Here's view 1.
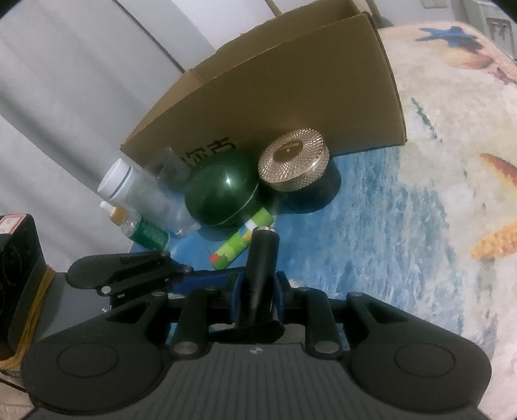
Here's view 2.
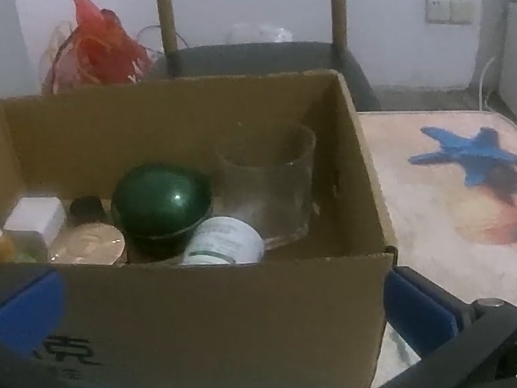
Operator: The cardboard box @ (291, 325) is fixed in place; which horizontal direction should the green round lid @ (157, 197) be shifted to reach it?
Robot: right
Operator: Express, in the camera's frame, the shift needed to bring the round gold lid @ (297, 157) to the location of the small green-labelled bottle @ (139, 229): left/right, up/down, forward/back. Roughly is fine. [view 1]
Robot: left by 16 cm / down by 5 cm / forward by 9 cm
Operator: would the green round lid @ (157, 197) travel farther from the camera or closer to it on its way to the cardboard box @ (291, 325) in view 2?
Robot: closer
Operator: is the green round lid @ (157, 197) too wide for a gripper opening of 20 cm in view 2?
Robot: no
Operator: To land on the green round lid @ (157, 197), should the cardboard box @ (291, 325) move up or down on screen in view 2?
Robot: up
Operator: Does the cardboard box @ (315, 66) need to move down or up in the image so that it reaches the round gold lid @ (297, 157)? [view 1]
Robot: down
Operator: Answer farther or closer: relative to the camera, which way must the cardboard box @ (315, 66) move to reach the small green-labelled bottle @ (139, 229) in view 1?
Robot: farther
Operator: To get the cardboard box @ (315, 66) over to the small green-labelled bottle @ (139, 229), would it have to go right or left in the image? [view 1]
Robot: left
